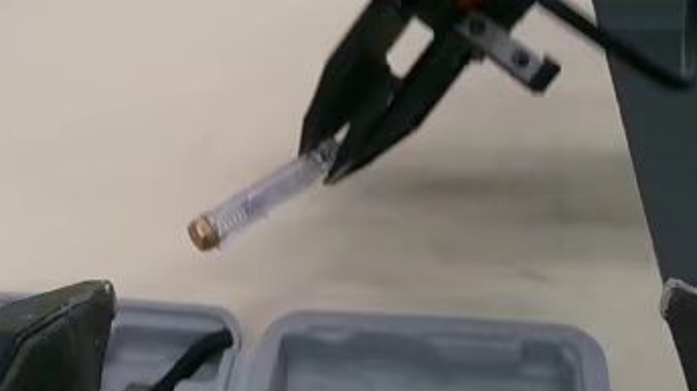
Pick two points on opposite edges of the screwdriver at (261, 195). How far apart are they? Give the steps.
Real span ≈ 6.5 cm
Endpoints: (193, 241), (337, 146)
Span in the image = √((337 - 193)² + (241 - 146)²) = 173 px
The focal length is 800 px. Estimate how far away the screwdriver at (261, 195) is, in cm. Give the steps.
Depth = focal length × real span / span in the image = 800 × 6.5 / 173 = 30.1 cm
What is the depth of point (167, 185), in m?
0.38
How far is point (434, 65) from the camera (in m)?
0.28
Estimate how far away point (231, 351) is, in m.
0.29
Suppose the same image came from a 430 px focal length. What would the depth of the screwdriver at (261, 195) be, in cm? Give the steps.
Depth = focal length × real span / span in the image = 430 × 6.5 / 173 = 16.2 cm
